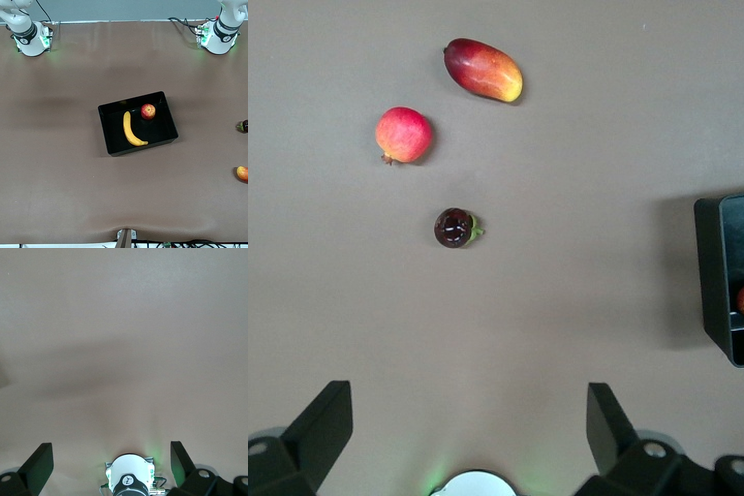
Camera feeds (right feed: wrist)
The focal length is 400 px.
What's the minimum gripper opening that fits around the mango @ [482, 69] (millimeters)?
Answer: I'd say 66 millimetres.
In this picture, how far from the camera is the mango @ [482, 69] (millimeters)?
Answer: Roughly 557 millimetres.
